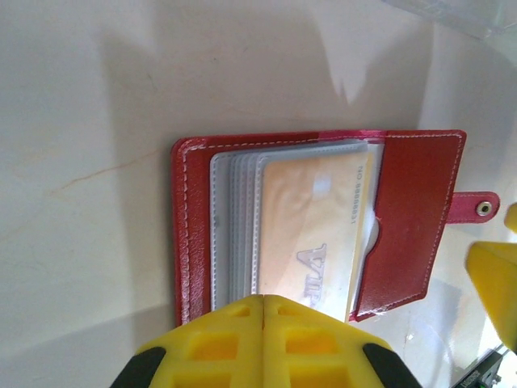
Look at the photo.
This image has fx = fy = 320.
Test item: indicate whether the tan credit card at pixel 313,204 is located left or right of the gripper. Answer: To reach the tan credit card at pixel 313,204, the hand has to go right.
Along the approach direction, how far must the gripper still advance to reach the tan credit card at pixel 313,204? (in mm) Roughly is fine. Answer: The forward distance from the fingertips along the gripper's axis to the tan credit card at pixel 313,204 is 36 mm.
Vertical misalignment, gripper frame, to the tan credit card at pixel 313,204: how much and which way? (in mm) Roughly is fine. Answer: In the tool frame, the tan credit card at pixel 313,204's up/down displacement from the approach line is 17 mm up.
